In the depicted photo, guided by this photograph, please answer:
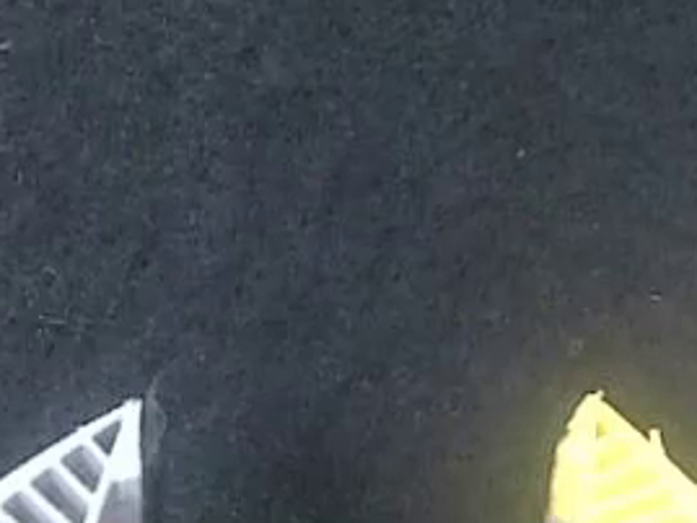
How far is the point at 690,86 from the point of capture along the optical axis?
0.675 feet

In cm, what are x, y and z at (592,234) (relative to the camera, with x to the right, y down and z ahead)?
(3.9, -0.4, 19.2)

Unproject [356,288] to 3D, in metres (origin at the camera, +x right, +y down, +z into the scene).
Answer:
(0.001, 0.004, 0.179)

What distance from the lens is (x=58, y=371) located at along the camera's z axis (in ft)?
0.54

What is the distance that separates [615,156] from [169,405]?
0.09 meters

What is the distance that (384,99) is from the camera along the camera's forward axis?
19.0cm

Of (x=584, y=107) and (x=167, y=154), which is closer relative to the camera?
(x=167, y=154)

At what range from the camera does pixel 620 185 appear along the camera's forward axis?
0.20 meters

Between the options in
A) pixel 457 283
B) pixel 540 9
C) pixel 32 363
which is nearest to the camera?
pixel 32 363

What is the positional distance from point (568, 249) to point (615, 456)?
67 mm

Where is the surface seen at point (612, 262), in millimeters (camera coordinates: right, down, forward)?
(42, 0, 190)

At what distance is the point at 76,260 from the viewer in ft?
0.56

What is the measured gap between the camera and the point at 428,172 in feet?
0.62

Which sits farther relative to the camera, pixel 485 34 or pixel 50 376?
pixel 485 34

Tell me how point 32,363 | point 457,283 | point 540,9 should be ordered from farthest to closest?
point 540,9
point 457,283
point 32,363

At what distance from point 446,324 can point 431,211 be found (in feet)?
0.06

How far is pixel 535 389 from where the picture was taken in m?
0.18

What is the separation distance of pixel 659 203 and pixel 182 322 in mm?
81

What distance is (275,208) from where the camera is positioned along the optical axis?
0.18 meters

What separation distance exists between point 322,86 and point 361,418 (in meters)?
0.05

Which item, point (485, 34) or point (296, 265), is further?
point (485, 34)

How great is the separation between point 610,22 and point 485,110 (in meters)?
0.03

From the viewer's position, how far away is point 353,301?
0.584ft
